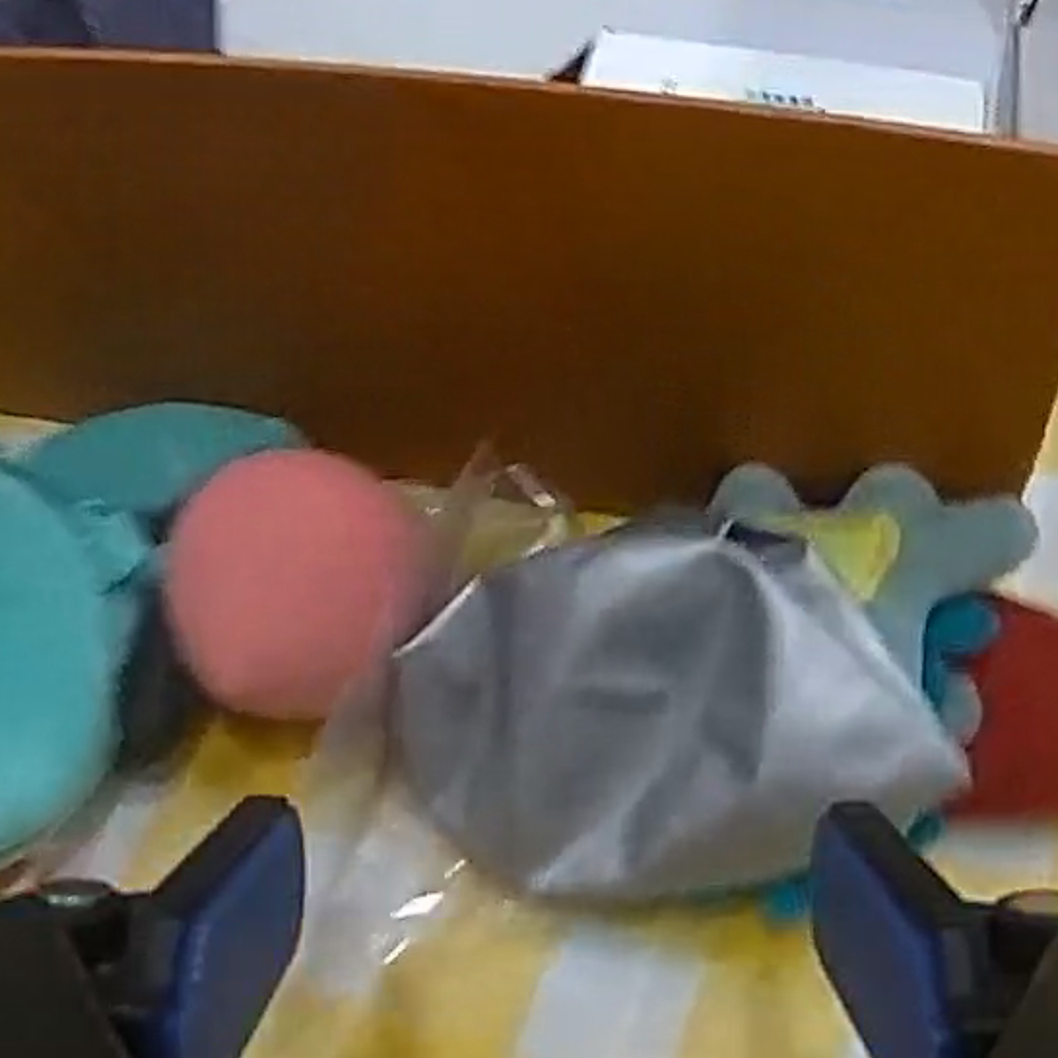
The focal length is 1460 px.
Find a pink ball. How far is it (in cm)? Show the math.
Pixel: (288, 558)
Edges: (293, 451), (293, 719)
Apparent span = 719 - 451 = 268 px
Physical span ~ 4.9 cm
Distance from the camera = focal length * physical span / apparent span = 1460 * 4.9 / 268 = 26.7 cm
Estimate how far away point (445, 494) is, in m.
0.289
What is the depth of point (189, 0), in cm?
35.2
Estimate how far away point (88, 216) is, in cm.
26.3
